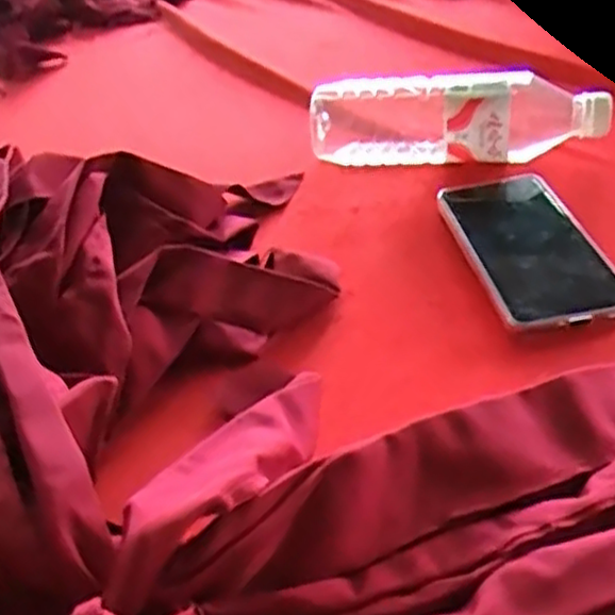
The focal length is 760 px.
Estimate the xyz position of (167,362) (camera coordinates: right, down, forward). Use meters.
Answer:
(-0.078, 0.031, 0.424)

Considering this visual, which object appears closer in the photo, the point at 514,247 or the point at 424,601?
the point at 424,601

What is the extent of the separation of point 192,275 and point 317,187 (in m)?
0.20

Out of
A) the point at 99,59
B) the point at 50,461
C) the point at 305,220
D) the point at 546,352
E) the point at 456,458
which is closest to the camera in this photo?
the point at 50,461

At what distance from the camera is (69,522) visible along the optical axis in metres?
0.25

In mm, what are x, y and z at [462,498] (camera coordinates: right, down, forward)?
(60, 74, 298)

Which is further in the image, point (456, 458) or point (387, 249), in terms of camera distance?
point (387, 249)

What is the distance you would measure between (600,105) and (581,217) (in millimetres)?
119

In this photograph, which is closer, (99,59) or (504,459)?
(504,459)

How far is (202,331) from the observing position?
1.422 feet

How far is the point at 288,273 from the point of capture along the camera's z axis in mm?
476

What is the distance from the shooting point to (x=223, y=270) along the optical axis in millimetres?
455

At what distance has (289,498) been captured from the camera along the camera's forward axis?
27.2 cm

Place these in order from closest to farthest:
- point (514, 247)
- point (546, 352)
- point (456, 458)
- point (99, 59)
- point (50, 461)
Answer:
1. point (50, 461)
2. point (456, 458)
3. point (546, 352)
4. point (514, 247)
5. point (99, 59)

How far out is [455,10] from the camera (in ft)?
3.10

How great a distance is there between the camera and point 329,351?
0.45 metres

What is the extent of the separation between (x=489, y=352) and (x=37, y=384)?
0.828 feet

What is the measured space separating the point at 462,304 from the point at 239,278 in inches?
5.31

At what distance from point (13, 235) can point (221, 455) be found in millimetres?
232

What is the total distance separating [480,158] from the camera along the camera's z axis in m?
0.59

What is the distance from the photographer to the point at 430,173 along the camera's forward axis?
0.60 metres

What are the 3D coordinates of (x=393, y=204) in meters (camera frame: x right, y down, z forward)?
(0.065, -0.078, 0.577)

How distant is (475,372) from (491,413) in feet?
0.38
